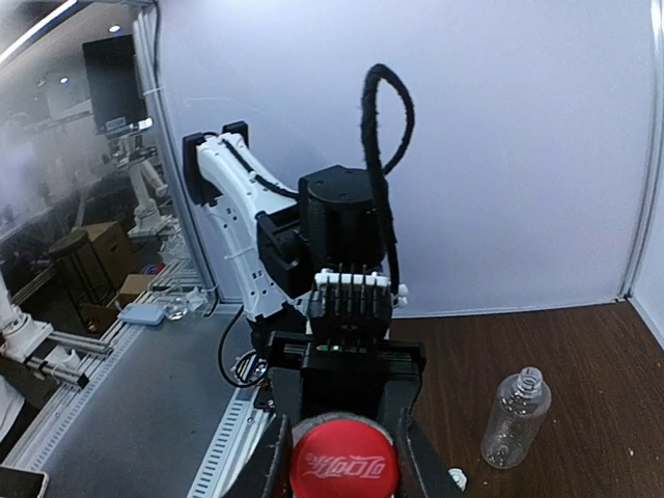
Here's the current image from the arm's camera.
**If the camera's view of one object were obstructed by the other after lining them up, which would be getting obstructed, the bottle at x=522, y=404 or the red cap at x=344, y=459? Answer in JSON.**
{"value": "the bottle"}

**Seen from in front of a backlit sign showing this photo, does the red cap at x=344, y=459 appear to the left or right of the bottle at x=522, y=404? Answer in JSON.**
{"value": "left"}

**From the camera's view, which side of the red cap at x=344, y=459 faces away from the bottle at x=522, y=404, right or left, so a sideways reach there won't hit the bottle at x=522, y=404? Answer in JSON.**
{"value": "left"}

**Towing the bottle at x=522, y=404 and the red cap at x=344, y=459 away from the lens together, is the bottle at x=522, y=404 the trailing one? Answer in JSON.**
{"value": "no"}

